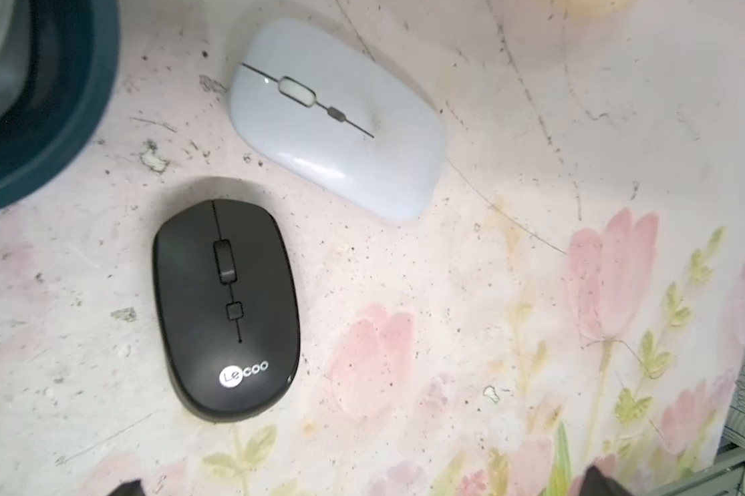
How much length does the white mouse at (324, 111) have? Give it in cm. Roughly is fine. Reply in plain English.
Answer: The true length of the white mouse at (324, 111), not its pixel size, is 10 cm.
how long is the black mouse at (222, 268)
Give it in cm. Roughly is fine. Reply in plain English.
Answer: From one end to the other, the black mouse at (222, 268) is roughly 9 cm.
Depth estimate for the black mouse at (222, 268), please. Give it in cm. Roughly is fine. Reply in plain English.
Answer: In this image, the depth of the black mouse at (222, 268) is roughly 19 cm.
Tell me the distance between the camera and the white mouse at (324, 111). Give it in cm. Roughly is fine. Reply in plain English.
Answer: From where the picture was taken, the white mouse at (324, 111) is about 19 cm away.
